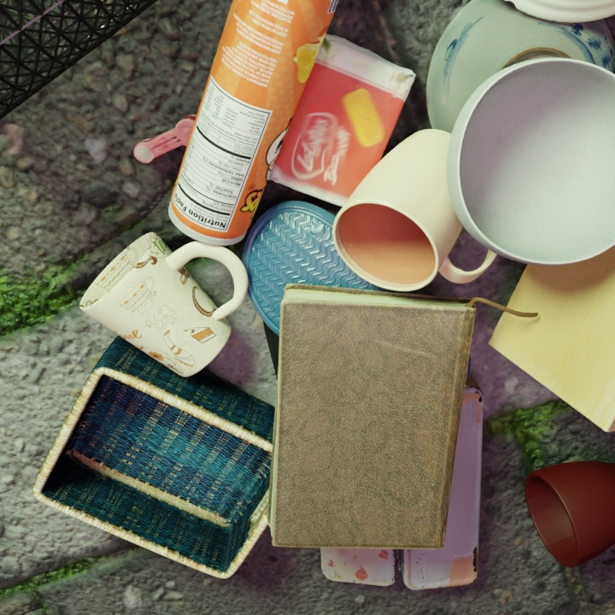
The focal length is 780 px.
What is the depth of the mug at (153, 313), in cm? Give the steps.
Opposite edges: (105, 267), (225, 345)
Actual span ≈ 11.2 cm
Apparent span = sqrt((225 - 105)^2 + (345 - 267)^2) = 143 px
Depth = focal length * actual span / apparent span = 780 * 11.2 / 143 = 61.1 cm
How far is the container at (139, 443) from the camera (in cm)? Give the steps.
Opposite edges: (61, 429), (267, 521)
Actual span ≈ 19.4 cm
Apparent span = sqrt((267 - 61)^2 + (521 - 429)^2) = 226 px
Depth = focal length * actual span / apparent span = 780 * 19.4 / 226 = 67.0 cm
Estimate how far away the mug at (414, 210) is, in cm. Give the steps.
Opposite edges: (413, 133), (469, 282)
Actual span ≈ 11.6 cm
Apparent span = sqrt((469 - 413)^2 + (282 - 133)^2) = 159 px
Depth = focal length * actual span / apparent span = 780 * 11.6 / 159 = 56.9 cm
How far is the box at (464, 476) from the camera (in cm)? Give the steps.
Opposite edges: (482, 394), (324, 576)
Actual span ≈ 22.0 cm
Apparent span = sqrt((482 - 324)^2 + (576 - 394)^2) = 241 px
Depth = focal length * actual span / apparent span = 780 * 22.0 / 241 = 71.2 cm
